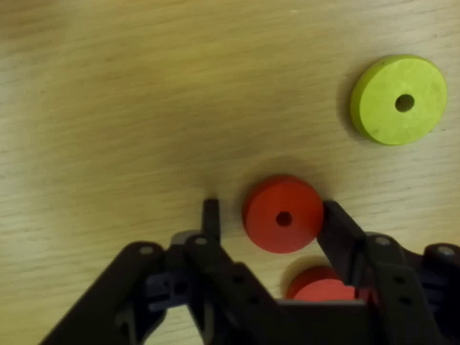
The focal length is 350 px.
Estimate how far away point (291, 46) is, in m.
0.143
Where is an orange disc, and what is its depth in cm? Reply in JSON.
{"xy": [317, 285], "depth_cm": 17.2}
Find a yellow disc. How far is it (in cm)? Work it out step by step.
Position in the image: (398, 98)
Opposite edges: (350, 100), (446, 100)
Size in pixels = 446 − 350 = 96 px
Real size ≈ 3.7 cm
Depth = focal length × real size / size in pixels = 350 × 3.7 / 96 = 13.5 cm
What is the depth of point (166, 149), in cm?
15.7
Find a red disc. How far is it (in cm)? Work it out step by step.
Position in the image: (283, 212)
Opposite edges: (254, 243), (311, 186)
Size in pixels = √((311 − 254)² + (243 − 186)²) = 81 px
Real size ≈ 3.5 cm
Depth = focal length × real size / size in pixels = 350 × 3.5 / 81 = 15.1 cm
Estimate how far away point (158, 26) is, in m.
0.140
